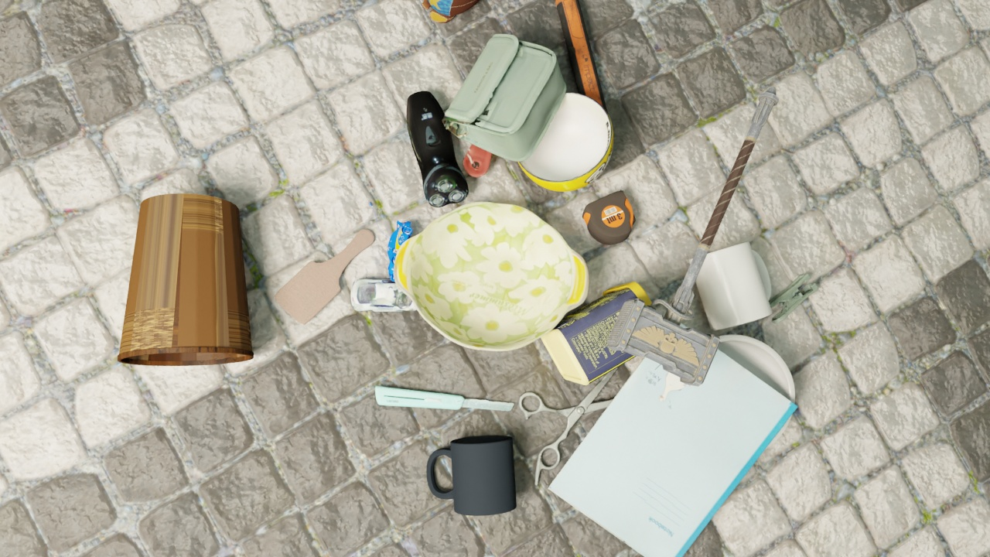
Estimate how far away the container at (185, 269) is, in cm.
76.5
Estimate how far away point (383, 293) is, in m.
0.822
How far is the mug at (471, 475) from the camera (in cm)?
81.1
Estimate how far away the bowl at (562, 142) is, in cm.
85.1
